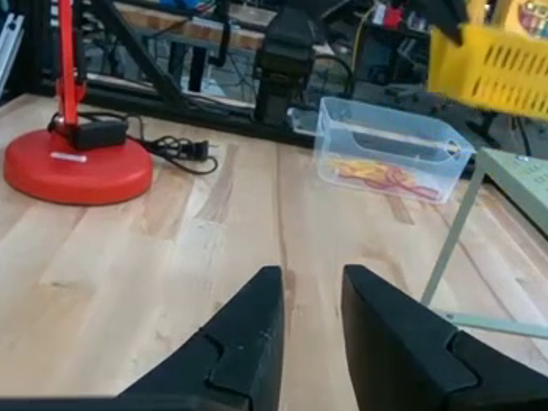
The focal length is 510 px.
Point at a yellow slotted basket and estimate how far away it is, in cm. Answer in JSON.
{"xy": [515, 75], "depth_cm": 38.6}
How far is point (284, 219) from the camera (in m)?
0.547
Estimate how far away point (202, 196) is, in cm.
55.4
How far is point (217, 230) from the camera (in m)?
0.496
